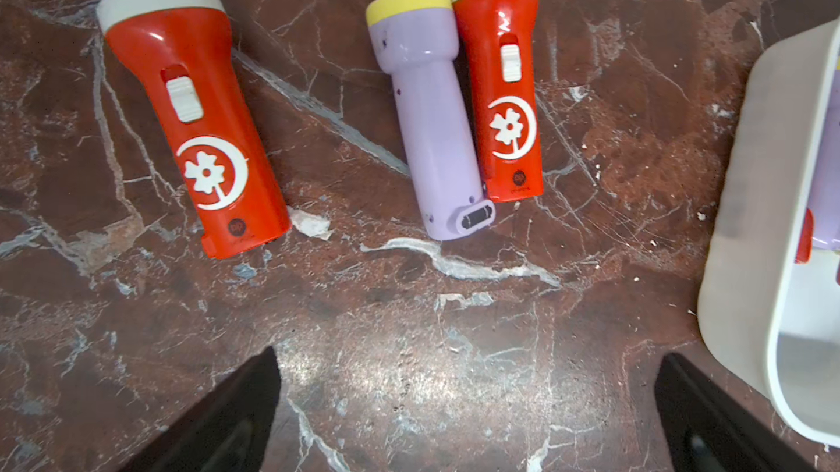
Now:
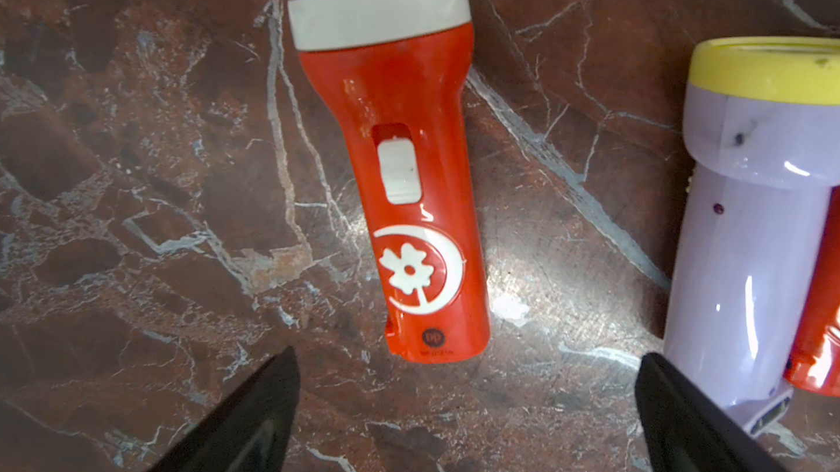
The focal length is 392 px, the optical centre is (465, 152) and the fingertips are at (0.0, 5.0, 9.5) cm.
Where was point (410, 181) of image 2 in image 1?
[193, 103]
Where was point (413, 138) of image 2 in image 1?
[190, 74]
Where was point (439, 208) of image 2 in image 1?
[219, 121]
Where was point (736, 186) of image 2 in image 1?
[400, 74]
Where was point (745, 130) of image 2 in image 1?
[384, 37]
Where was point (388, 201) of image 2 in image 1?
[180, 122]
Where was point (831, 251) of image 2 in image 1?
[477, 107]
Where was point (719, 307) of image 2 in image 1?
[419, 152]
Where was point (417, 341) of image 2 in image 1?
[224, 234]
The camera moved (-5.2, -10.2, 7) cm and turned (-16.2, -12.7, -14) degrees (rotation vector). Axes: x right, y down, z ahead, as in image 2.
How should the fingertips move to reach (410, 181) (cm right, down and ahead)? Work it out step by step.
Same point in image 1: (193, 103)
Lens distortion: small
With the camera's turn undone = (193, 103) rotated by (16.2, 12.7, 14) degrees = (319, -58)
Parallax in y = -58 - 181 = -239 px
Pixels from centre = -58 - 152 = -210 px
Depth = (focal length * move down - pixels from centre * move ahead) / parallax = (392 * (-10.2) - (-210) * 7) / (-239) = (-3998.4 - (-1470)) / (-239) = -2528.4 / (-239) = 10.6 cm
Right of the camera = (x - centre x) * depth / focal length = (410 - 465) * 10.6 / 392 = -1.5 cm
Down from the camera = (y - centre y) * depth / focal length = (181 - 152) * 10.6 / 392 = 0.8 cm
Offset = (right, down, depth) - fingertips = (-1.5, 0.8, 10.6) - (0.0, 5.0, 9.5) = (-1.5, -4.2, 1.1) cm
Between the fingers? no
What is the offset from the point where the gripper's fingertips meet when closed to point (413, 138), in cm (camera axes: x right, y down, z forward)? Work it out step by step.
Same point in image 1: (190, 74)
Lens distortion: small
With the camera's turn undone = (190, 74) rotated by (16.2, 12.7, 14) degrees = (319, -90)
Parallax in y = -90 - 138 = -228 px
Pixels from centre = -90 - 152 = -242 px
Depth = (focal length * move down - pixels from centre * move ahead) / parallax = (392 * (-10.2) - (-242) * 7) / (-228) = (-3998.4 - (-1694)) / (-228) = -2304.4 / (-228) = 10.1 cm
Right of the camera = (x - centre x) * depth / focal length = (413 - 465) * 10.1 / 392 = -1.3 cm
Down from the camera = (y - centre y) * depth / focal length = (138 - 152) * 10.1 / 392 = -0.4 cm
Offset = (right, down, depth) - fingertips = (-1.3, -0.4, 10.1) - (0.0, 5.0, 9.5) = (-1.3, -5.4, 0.6) cm
Between the fingers? no
